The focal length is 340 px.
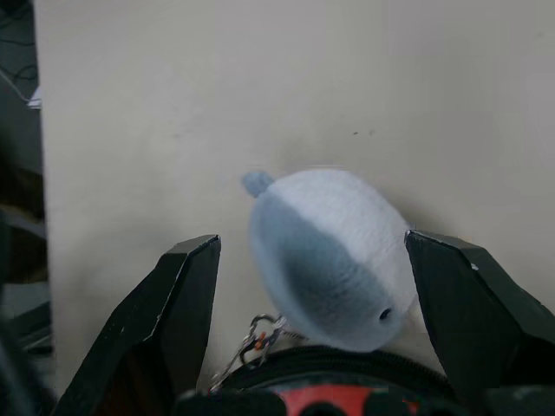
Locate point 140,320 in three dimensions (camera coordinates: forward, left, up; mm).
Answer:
(63, 24, -21)

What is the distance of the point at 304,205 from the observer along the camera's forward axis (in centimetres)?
12.4

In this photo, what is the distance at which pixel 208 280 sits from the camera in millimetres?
92

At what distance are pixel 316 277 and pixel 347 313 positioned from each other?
16mm

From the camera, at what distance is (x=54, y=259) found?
0.752 ft

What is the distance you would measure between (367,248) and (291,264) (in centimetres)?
2.7

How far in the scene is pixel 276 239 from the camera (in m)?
0.127

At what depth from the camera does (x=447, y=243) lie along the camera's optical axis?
0.082 metres

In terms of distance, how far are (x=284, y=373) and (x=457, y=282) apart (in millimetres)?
107

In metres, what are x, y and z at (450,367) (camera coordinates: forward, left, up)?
(0.077, -0.041, -0.037)

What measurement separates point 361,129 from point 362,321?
129 mm

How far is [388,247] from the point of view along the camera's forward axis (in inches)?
4.66

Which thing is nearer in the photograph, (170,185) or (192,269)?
(192,269)

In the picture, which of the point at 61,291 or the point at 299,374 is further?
the point at 61,291

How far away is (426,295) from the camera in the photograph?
0.090 metres

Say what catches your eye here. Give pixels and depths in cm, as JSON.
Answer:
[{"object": "plush keychain", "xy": [329, 255], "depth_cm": 11.8}]

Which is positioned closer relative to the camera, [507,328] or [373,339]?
[507,328]

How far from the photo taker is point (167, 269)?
0.245ft
